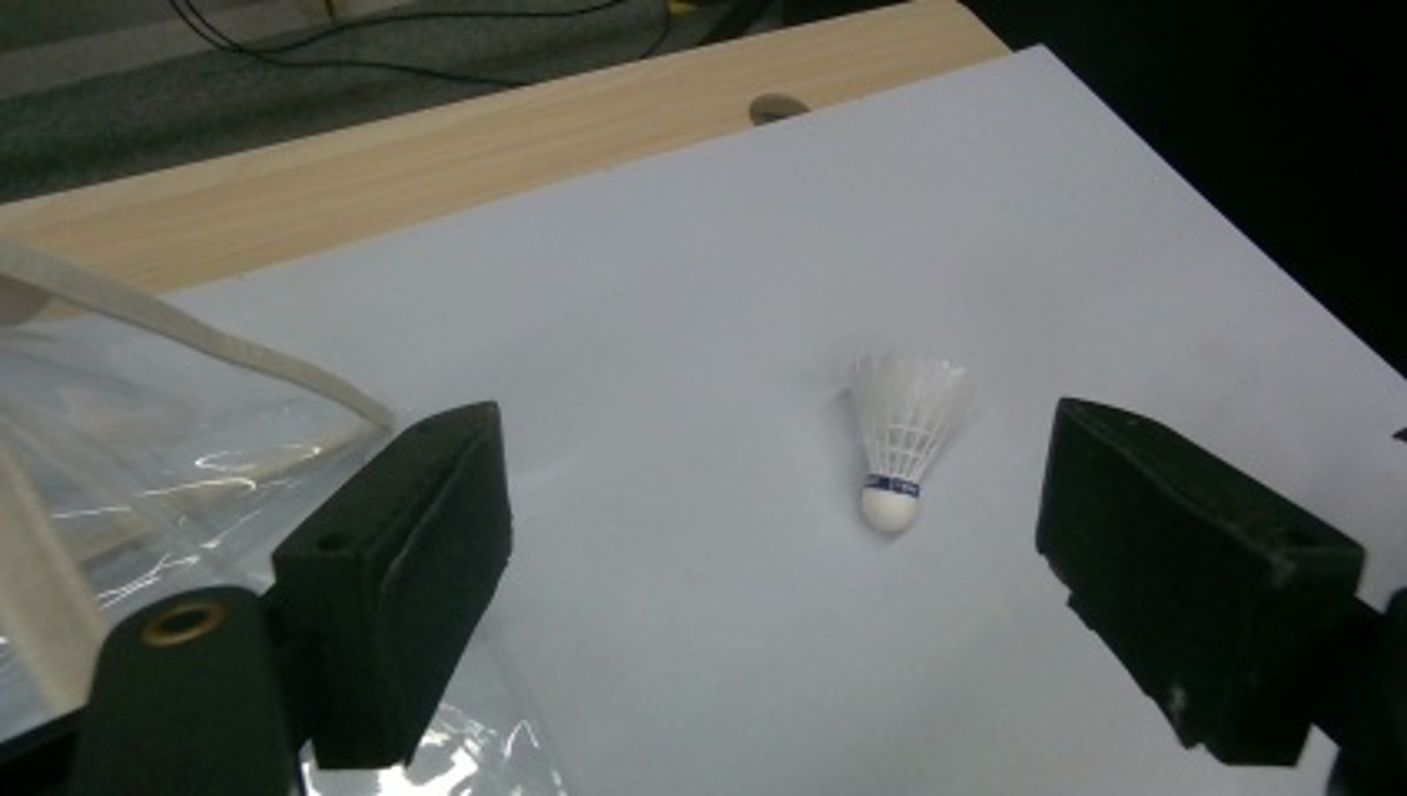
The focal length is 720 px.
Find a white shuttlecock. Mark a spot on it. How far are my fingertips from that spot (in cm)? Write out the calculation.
Where the fingertips would meet: at (769, 439), depth ≈ 11.2 cm
White shuttlecock: at (910, 389), depth ≈ 33.1 cm
Ahead = object depth − fingertip depth = 33.1 − 11.2 = 21.9 cm
Right of the fingertips ≈ 8.6 cm
Down from the fingertips ≈ -1.0 cm
Distance = √(ahead² + right² + down²) = √(21.9² + 8.6² + (-1.0)²) = 23.5 cm
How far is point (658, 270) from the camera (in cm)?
39.6
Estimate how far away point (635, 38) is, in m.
1.526
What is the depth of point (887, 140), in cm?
48.9
